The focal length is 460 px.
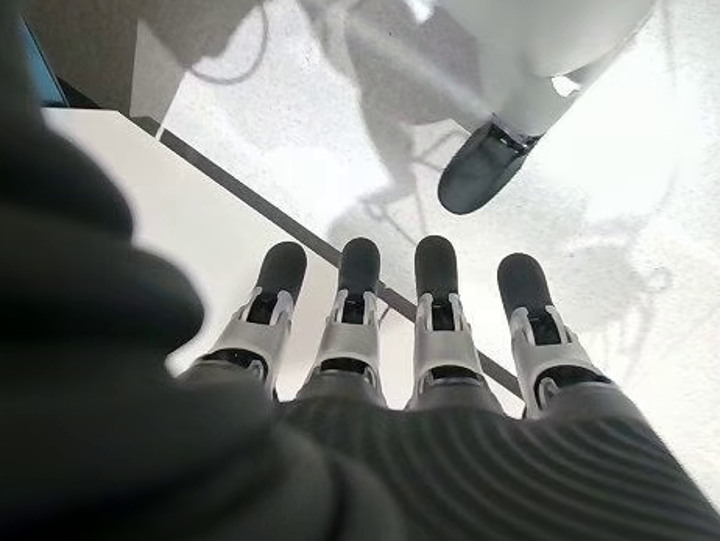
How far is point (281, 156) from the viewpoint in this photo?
56.1 centimetres

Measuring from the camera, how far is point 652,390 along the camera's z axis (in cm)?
52.5

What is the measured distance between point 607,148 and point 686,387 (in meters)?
0.28

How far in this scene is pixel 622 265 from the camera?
504mm

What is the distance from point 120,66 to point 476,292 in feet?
1.72

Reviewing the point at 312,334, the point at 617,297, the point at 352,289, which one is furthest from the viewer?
the point at 617,297

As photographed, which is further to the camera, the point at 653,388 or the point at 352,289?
the point at 653,388

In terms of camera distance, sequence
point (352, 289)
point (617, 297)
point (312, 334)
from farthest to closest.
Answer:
point (617, 297) > point (312, 334) > point (352, 289)

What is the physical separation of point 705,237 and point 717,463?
0.26 m

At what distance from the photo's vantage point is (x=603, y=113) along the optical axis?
0.47 meters

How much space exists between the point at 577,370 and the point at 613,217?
471 mm

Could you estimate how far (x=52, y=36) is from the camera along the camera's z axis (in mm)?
601

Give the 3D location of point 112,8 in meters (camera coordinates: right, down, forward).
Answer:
(-0.305, -0.324, 0.572)

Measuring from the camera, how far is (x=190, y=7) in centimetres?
54.7

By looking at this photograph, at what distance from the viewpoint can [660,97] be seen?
1.506 ft

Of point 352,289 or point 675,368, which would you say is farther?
point 675,368

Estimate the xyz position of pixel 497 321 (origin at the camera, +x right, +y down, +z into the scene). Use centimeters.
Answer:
(16.1, 6.0, 54.4)

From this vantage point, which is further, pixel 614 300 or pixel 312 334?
pixel 614 300

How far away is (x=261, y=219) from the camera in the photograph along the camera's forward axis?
0.51 m

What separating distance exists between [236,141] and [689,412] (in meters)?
0.61

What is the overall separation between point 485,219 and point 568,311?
0.14 metres

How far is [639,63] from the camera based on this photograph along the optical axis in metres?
0.46

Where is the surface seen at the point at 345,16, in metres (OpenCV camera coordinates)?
(-0.016, -0.279, 0.508)
